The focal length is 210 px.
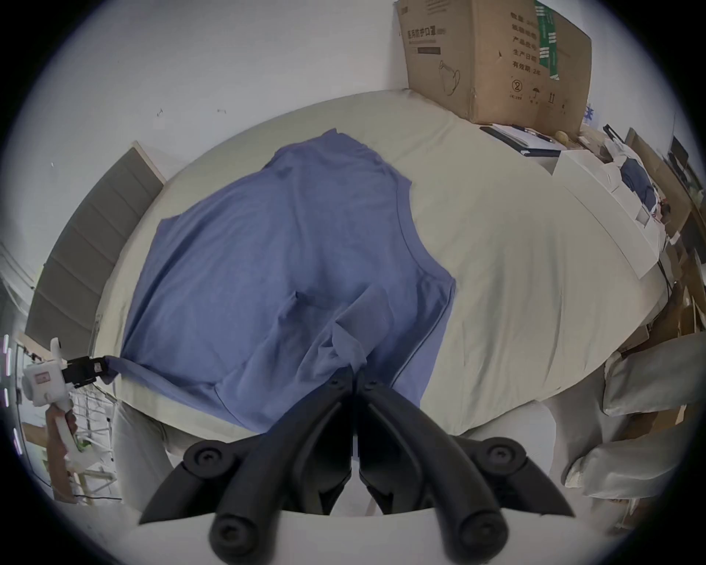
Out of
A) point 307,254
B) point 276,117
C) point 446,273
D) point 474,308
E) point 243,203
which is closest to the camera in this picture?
point 474,308

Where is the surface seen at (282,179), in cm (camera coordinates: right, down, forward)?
(-12.7, -18.6, 33.6)

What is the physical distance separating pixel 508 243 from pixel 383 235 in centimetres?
16.0

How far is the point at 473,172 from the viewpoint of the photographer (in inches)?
11.14

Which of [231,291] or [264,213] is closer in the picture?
[231,291]

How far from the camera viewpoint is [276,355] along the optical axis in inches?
7.56

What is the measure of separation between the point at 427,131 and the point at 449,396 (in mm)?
507

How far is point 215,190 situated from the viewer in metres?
0.442

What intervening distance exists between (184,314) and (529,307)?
451 millimetres

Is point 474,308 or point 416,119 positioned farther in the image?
point 416,119

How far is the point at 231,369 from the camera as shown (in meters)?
0.200

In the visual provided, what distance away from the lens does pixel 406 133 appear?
0.384 metres

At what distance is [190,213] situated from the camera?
0.399 meters

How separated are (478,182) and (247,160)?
1.908 feet

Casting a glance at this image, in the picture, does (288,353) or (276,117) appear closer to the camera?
(288,353)

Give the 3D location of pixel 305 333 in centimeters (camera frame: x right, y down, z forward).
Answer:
(-4.8, 5.1, 20.2)

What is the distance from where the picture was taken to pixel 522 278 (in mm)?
185

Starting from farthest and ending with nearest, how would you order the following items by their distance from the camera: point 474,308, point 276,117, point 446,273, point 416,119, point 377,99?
point 276,117 → point 377,99 → point 416,119 → point 446,273 → point 474,308

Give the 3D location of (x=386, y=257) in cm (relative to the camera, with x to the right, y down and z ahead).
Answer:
(3.7, -2.8, 22.8)

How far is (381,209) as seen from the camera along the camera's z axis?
0.867ft

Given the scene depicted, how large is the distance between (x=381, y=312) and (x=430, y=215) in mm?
146

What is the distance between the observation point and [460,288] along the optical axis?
7.74 inches

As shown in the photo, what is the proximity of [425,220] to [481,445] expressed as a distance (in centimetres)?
24.6
